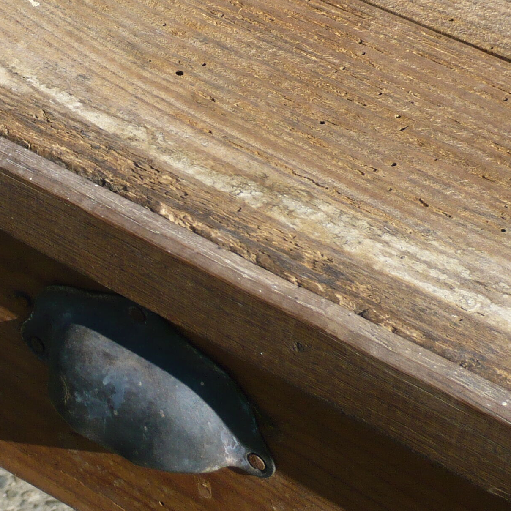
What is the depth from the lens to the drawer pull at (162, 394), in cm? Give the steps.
Opposite edges: (21, 326), (274, 465)
True span across the line of sight ≈ 8.0 cm
Apparent span = sqrt((274 - 21)^2 + (465 - 326)^2) = 289 px
Focal length ≈ 2370 px
Depth = focal length * true span / apparent span = 2370 * 8.0 / 289 = 65.6 cm
